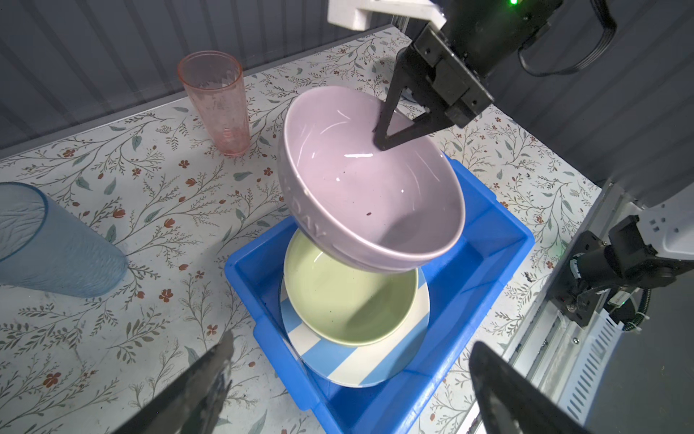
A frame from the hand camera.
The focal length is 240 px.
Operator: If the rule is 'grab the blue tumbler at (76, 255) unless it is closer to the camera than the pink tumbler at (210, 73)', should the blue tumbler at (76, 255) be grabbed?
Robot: no
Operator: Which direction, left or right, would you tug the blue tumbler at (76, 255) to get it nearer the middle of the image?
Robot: right
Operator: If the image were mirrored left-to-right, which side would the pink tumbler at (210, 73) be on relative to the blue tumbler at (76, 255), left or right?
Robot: left
